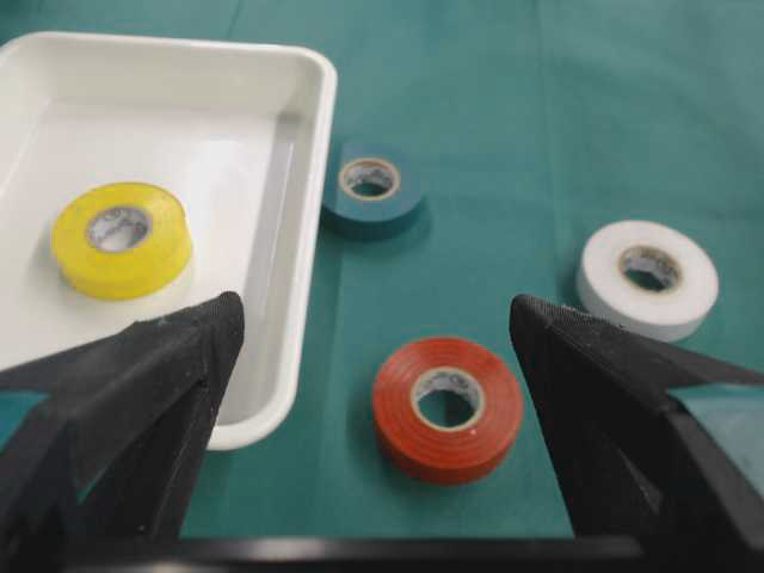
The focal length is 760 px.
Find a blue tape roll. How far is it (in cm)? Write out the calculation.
Location: (359, 215)
Endpoints: (335, 179), (418, 213)
Size in pixels = √((418 - 335)² + (213 - 179)²) = 90 px
Real size ≈ 5.5 cm
Distance = focal length × real size / size in pixels = 760 × 5.5 / 90 = 46.4 cm
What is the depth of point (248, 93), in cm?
51.8
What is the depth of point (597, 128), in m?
0.54
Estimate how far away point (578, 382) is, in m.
0.12
